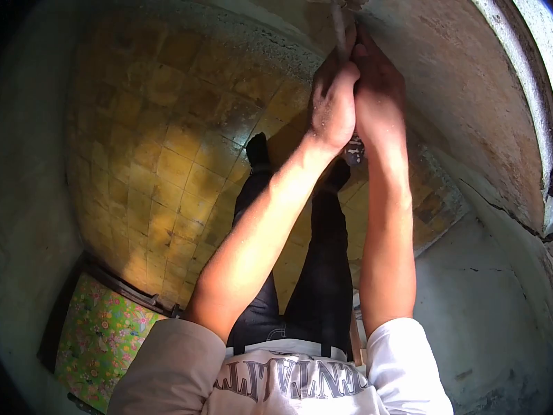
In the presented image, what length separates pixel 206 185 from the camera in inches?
43.41

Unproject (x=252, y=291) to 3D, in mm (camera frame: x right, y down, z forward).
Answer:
(-34, 111, 266)

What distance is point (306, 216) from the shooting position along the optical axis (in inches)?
49.75

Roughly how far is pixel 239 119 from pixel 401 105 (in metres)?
0.83

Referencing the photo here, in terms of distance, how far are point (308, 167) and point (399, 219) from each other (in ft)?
0.37

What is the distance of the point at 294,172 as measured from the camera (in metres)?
0.22

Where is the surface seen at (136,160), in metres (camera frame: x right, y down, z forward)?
(-0.829, -0.276, 1.029)

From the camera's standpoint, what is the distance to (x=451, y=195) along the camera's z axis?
99.1 cm

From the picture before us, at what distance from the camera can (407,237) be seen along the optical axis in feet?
0.68

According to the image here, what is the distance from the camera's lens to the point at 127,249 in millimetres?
1551

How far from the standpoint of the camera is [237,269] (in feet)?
0.78

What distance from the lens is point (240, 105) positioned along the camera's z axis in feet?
2.78

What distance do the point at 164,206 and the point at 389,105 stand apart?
1.32 m

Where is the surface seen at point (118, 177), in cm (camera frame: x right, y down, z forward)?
(-105.7, -19.7, 111.2)

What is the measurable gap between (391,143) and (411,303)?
22.5 cm

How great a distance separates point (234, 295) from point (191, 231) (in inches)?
46.14

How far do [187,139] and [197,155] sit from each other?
10.4cm

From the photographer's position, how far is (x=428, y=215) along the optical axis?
1.11 m
